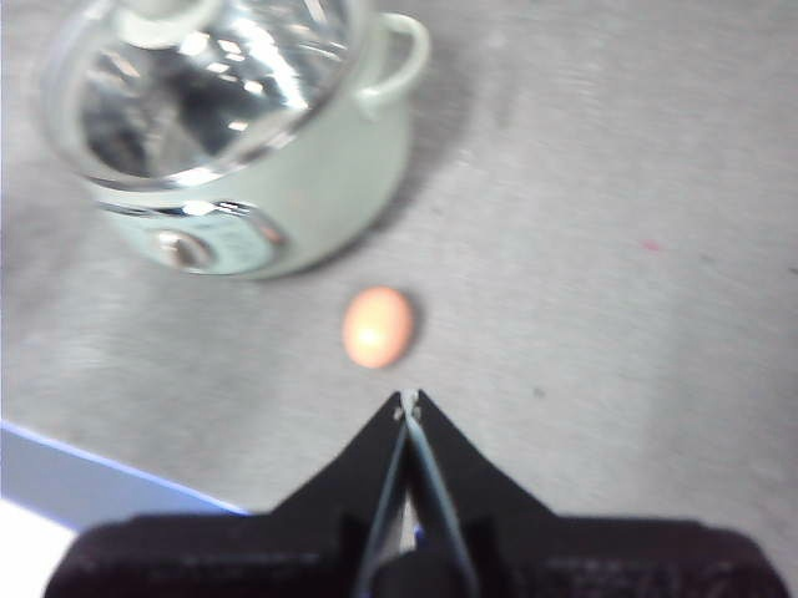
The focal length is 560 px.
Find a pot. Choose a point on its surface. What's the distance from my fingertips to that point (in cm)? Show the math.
Where the fingertips would meet: at (408, 405), depth ≈ 13.4 cm
Pot: at (268, 187), depth ≈ 34.5 cm
Ahead = object depth - fingertip depth = 34.5 - 13.4 = 21.1 cm
Right of the fingertips ≈ -8.6 cm
Down from the fingertips ≈ -9.3 cm
Straight-line distance = √(ahead² + right² + down²) = √(21.1² + (-8.6)² + (-9.3)²) = 24.6 cm
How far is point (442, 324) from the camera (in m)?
0.41
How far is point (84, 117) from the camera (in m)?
0.41
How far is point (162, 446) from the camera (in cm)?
41.1
